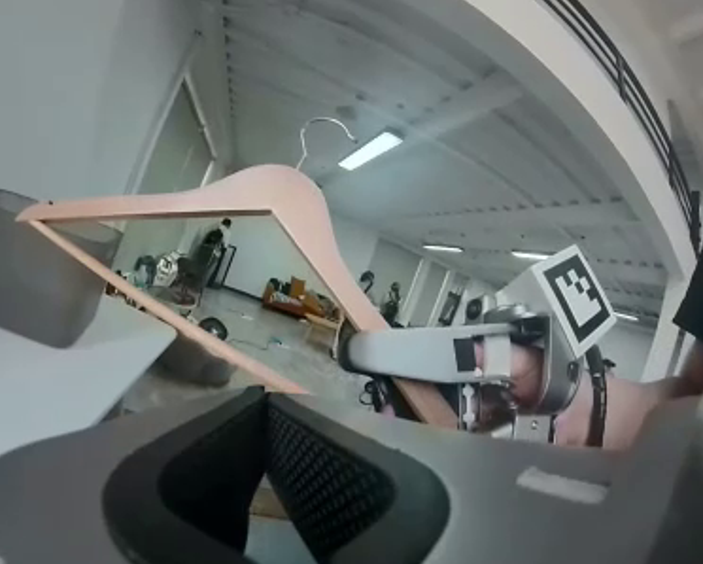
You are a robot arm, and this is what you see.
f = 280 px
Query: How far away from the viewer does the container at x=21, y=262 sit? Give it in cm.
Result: 28.4 centimeters
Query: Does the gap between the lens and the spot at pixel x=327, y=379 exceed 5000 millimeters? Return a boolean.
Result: false
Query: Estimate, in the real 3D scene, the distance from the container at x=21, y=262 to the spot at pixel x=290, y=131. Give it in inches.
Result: 150.0 inches
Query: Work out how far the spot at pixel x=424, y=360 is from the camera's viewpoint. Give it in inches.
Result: 6.9 inches
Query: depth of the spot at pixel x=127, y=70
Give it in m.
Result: 0.932 meters
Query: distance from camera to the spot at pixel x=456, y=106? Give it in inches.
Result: 81.2 inches
